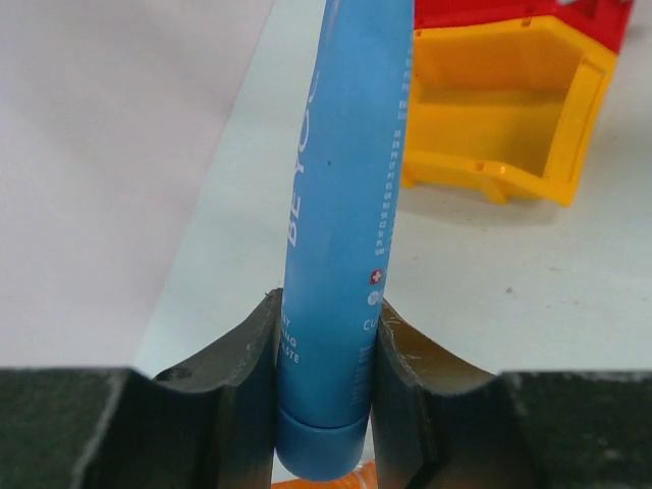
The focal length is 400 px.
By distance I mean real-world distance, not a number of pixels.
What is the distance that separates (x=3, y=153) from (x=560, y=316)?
54.0 centimetres

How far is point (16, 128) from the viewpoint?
1.340ft

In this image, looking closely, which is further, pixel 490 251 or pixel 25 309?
pixel 25 309

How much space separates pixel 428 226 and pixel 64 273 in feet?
1.397

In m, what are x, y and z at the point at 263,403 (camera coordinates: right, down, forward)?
(-0.017, 0.041, 0.104)

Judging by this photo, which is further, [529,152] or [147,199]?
[147,199]

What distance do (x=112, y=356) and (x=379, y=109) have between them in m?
0.578

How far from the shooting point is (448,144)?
0.381m

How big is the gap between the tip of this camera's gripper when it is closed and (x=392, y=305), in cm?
23.5

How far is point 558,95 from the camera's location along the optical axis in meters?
0.332

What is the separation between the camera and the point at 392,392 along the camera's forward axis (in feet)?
0.304

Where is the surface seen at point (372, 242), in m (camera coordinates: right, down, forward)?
(0.011, -0.001, 0.098)

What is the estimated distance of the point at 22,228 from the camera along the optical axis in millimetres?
431

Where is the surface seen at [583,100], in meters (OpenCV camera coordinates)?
(0.185, -0.107, 0.288)

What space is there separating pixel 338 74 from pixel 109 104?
483 millimetres

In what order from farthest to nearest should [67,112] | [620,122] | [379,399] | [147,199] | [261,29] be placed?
[261,29]
[147,199]
[67,112]
[620,122]
[379,399]

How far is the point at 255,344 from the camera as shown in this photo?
9.8 cm

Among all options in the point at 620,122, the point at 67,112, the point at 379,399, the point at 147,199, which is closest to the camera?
the point at 379,399

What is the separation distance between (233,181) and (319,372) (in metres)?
0.479

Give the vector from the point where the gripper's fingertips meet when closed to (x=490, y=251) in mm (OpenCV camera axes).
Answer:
(138, -15, 186)

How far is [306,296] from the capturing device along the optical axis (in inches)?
4.02

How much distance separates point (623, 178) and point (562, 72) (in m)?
0.096

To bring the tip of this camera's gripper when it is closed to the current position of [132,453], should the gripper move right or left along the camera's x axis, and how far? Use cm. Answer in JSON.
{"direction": "left", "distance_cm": 1.9}

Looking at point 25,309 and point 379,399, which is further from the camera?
point 25,309

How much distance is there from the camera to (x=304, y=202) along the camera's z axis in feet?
0.323

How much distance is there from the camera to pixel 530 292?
1.019 ft

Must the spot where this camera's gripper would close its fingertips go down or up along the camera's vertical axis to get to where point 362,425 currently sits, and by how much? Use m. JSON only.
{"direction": "down", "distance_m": 0.035}
